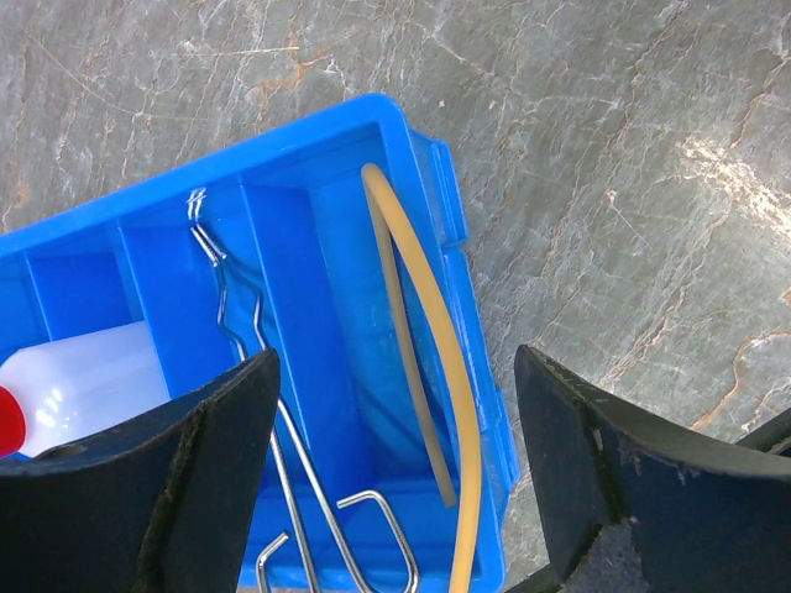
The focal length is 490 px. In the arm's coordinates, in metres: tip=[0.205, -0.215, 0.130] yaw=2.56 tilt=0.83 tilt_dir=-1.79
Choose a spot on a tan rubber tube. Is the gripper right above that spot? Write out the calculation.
Tan rubber tube: pixel (409, 358)
Spot straight below the gripper: (479, 308)
Gap right in the picture ≈ -0.035 m
Gap up in the picture ≈ -0.028 m
Picture right, in the arm's axes = (cos(yaw), sin(yaw)) = (cos(2.56), sin(2.56)) = (-0.836, 0.549)
Picture up, in the arm's axes = (-sin(yaw), cos(yaw)) = (-0.549, -0.836)
Move = gap right * picture right + gap up * picture up = -0.035 * (-0.836, 0.549) + (-0.028) * (-0.549, -0.836) = (0.045, 0.004) m
Goal = tip + move = (0.205, -0.215) + (0.045, 0.004) = (0.250, -0.211) m
Distance to move = sqrt(0.045^2 + 0.004^2) = 0.045 m
Lined up (within 0.02 m)? 0.045 >= 0.02, so no
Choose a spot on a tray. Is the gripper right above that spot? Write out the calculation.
Tray: pixel (464, 309)
Spot straight below the gripper: (479, 308)
Gap right in the picture ≈ 0.008 m (as if seen from straight overhead; perspective puts the point's pixel left of the landing spot)
Gap up in the picture ≈ 0.009 m
Picture right, in the arm's axes = (cos(yaw), sin(yaw)) = (cos(2.56), sin(2.56)) = (-0.836, 0.549)
Picture up, in the arm's axes = (-sin(yaw), cos(yaw)) = (-0.549, -0.836)
Move = gap right * picture right + gap up * picture up = 0.008 * (-0.836, 0.549) + 0.009 * (-0.549, -0.836) = (-0.012, -0.003) m
Goal = tip + move = (0.205, -0.215) + (-0.012, -0.003) = (0.193, -0.218) m
Distance to move = sqrt((-0.012)^2 + (-0.003)^2) = 0.012 m
Lined up (within 0.02 m)? 0.012 < 0.02, so yes
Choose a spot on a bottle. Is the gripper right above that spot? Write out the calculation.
Bottle: pixel (74, 377)
Spot straight below the gripper: (479, 308)
Gap right in the picture ≈ -0.180 m
Gap up in the picture ≈ -0.030 m
Picture right, in the arm's axes = (cos(yaw), sin(yaw)) = (cos(2.56), sin(2.56)) = (-0.836, 0.549)
Picture up, in the arm's axes = (-sin(yaw), cos(yaw)) = (-0.549, -0.836)
Move = gap right * picture right + gap up * picture up = -0.180 * (-0.836, 0.549) + (-0.030) * (-0.549, -0.836) = (0.167, -0.074) m
Goal = tip + move = (0.205, -0.215) + (0.167, -0.074) = (0.372, -0.289) m
Distance to move = sqrt(0.167^2 + (-0.074)^2) = 0.183 m
Lined up (within 0.02 m)? 0.183 >= 0.02, so no
